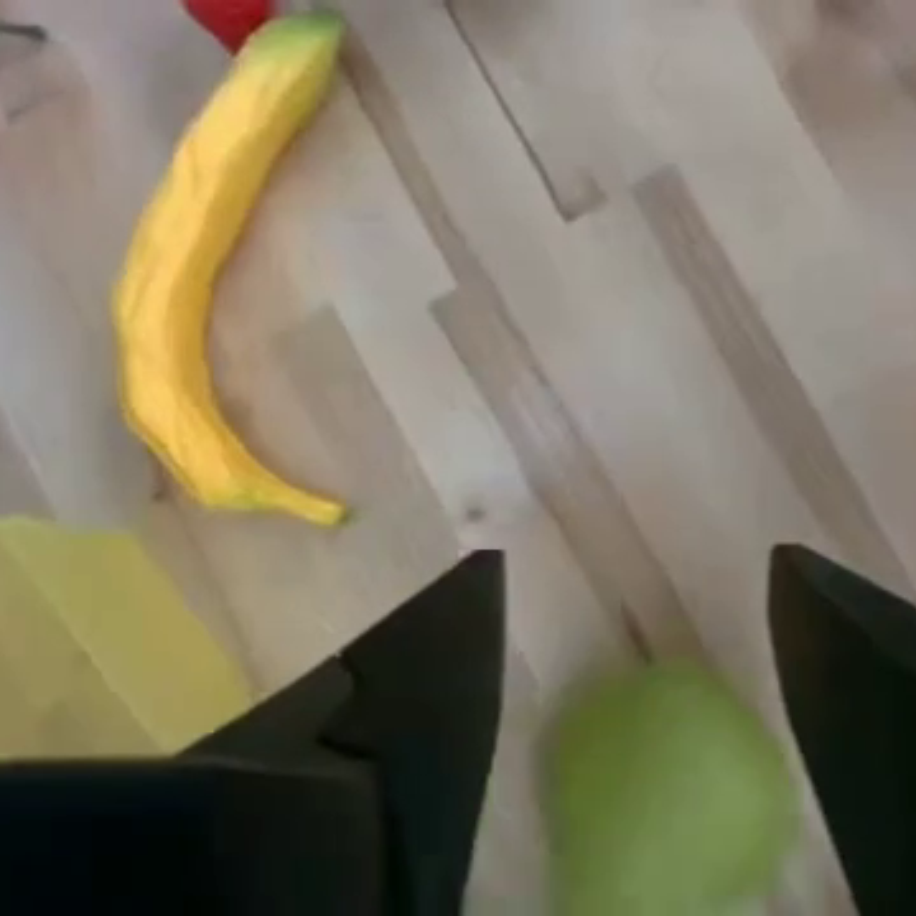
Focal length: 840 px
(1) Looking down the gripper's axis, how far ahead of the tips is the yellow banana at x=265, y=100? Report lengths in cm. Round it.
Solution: 20 cm
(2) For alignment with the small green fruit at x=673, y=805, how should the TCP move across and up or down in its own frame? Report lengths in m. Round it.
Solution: 0.02 m right; 0.15 m down
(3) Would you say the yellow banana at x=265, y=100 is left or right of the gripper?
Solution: left
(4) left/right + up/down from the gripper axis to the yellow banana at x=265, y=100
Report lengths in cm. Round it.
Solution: 11 cm left; 7 cm up
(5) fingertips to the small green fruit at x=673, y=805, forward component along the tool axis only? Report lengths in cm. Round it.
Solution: 12 cm
